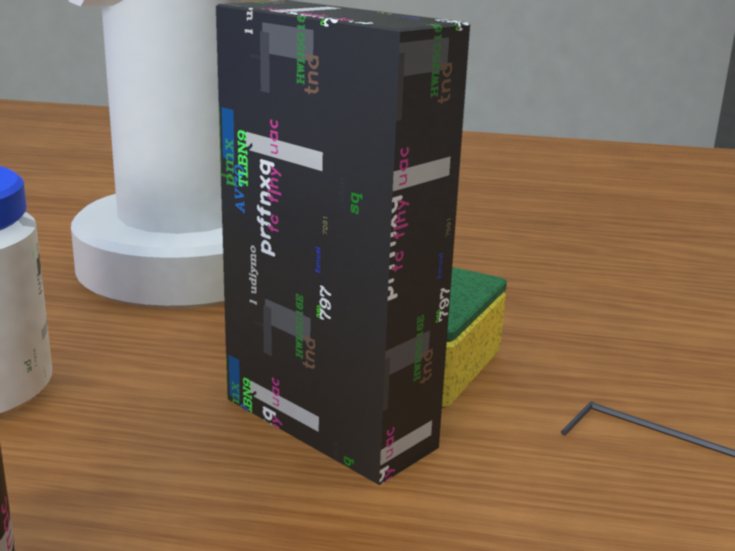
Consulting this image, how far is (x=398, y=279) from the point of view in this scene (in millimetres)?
304

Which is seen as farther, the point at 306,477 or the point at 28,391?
the point at 28,391

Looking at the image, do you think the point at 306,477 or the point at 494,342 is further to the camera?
the point at 494,342

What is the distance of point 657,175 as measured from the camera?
762 mm

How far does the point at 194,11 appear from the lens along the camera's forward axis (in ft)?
1.446

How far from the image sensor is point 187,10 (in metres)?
0.440

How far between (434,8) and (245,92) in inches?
121.47

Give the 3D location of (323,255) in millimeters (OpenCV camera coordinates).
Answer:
(-16, -7, 319)

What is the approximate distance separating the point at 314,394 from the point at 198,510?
6.1 cm

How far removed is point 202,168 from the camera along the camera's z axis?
1.545 ft

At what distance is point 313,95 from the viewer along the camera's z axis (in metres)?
0.302

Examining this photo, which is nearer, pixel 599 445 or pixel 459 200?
pixel 599 445

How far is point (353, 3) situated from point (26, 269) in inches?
123.37

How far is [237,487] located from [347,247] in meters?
0.099

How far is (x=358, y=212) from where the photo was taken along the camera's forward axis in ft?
0.990

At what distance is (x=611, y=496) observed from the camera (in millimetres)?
331

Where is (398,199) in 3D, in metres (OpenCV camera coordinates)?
(0.010, -0.025, 0.292)
